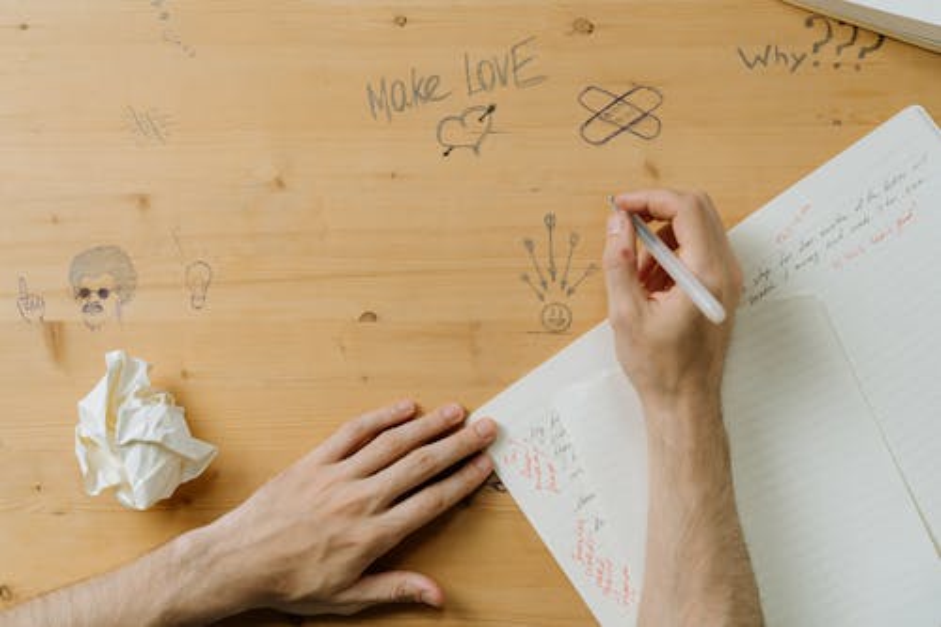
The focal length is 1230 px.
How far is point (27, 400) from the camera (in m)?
0.861
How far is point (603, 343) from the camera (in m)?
0.841
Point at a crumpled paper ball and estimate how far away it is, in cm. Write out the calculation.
Location: (136, 437)
Edge pixels: (106, 354), (164, 498)
Size in pixels = √((164 - 106)² + (498 - 354)²) = 155 px
Actual size ≈ 10.3 cm
Depth = focal length × actual size / size in pixels = 1230 × 10.3 / 155 = 81.7 cm
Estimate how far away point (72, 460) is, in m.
0.855
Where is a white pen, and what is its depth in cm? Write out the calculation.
Location: (676, 268)
Edge pixels: (610, 196), (721, 322)
Size in pixels = √((721 - 610)² + (322 - 196)²) = 168 px
Actual size ≈ 10.5 cm
Depth = focal length × actual size / size in pixels = 1230 × 10.5 / 168 = 76.9 cm
